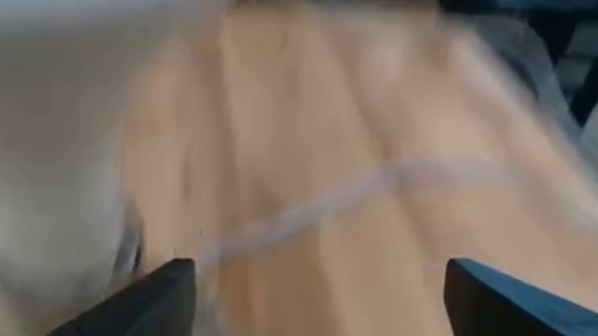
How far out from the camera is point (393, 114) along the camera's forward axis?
0.37 metres

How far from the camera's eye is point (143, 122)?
1.038 feet

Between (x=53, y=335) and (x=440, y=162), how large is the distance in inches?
11.41

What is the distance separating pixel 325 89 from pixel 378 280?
175mm

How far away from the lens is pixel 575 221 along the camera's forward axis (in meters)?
0.30

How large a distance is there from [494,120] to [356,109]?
0.342 ft

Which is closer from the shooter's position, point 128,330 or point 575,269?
point 128,330

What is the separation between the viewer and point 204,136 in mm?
315

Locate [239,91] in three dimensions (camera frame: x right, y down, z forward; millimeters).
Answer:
(-42, -54, 360)

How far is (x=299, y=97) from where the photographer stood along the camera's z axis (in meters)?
0.37

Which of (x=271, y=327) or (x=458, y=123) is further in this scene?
(x=458, y=123)

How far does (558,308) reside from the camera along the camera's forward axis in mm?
81

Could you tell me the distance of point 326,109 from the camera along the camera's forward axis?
35.8 cm

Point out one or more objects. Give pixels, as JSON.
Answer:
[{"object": "bulb", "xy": [11, 53]}]

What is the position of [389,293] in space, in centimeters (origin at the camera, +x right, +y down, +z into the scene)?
(4.3, 6.0, 24.1)

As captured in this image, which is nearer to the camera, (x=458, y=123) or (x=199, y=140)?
(x=199, y=140)

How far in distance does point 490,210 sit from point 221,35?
0.839 ft

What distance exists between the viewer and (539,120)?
15.22 inches
